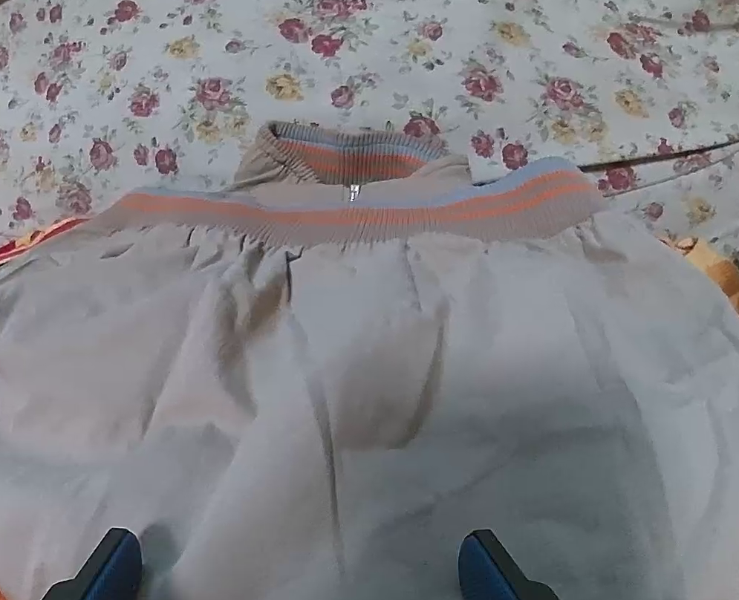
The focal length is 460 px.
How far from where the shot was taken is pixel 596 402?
0.457ft

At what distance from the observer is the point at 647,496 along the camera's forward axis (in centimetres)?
11.0

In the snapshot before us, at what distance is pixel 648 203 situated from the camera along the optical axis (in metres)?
0.301

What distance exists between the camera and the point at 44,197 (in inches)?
13.53

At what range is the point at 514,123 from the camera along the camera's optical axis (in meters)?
0.301

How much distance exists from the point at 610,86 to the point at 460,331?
0.866 ft

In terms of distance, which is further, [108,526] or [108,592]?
[108,526]

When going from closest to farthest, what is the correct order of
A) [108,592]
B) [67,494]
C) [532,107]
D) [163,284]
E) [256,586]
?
1. [108,592]
2. [256,586]
3. [67,494]
4. [163,284]
5. [532,107]

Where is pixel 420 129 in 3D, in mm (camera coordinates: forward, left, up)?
(308, -38, 121)

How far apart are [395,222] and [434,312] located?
3.58 inches

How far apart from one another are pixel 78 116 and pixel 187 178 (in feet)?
0.435

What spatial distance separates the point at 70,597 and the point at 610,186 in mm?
368

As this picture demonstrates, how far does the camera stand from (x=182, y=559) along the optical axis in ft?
0.321

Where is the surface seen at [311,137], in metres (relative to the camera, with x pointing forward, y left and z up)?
(0.307, 0.036, 0.116)

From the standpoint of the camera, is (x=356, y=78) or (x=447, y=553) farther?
(x=356, y=78)

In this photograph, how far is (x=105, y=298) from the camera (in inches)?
7.53

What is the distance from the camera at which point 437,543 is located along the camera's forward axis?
109 millimetres

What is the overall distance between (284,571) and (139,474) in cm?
5.9

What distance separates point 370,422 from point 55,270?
19.6cm

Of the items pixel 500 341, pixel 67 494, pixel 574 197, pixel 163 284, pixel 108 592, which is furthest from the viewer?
pixel 574 197

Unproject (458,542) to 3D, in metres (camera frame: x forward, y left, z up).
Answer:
(0.110, -0.026, -0.063)

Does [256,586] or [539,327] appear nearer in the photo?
[256,586]

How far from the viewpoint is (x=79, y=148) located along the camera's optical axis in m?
0.332
